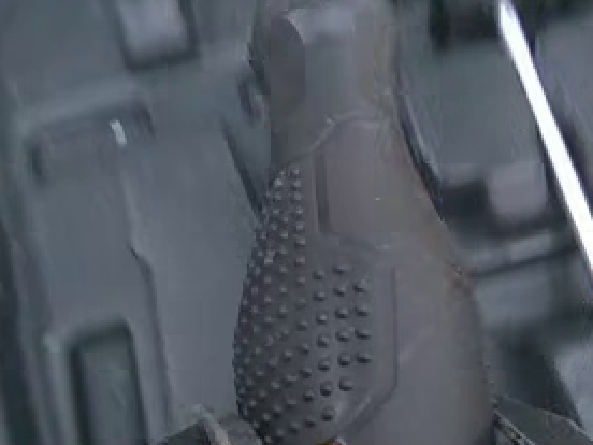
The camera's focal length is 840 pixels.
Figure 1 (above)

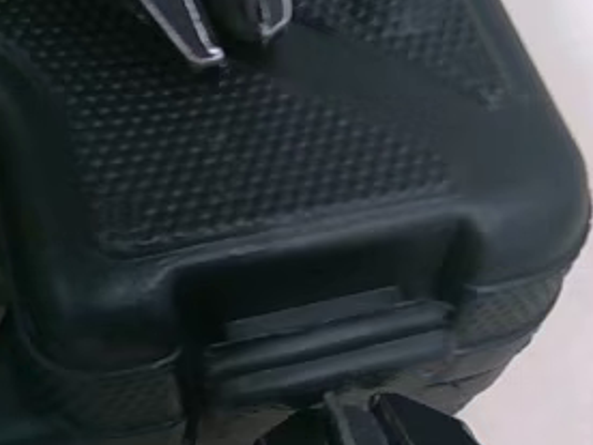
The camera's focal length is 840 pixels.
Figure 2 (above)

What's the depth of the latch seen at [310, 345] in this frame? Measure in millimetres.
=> 89 mm
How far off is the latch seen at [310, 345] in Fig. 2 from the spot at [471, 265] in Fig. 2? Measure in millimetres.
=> 19 mm
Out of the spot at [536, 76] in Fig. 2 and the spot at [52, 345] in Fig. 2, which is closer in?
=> the spot at [52, 345] in Fig. 2
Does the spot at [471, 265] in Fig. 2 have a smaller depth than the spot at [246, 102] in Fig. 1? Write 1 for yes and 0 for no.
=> 1
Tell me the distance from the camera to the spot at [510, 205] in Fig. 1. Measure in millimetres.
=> 157 mm
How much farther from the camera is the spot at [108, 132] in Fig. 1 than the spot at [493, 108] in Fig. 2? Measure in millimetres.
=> 97 mm
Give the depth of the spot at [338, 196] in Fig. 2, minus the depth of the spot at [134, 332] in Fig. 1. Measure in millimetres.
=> -82 mm
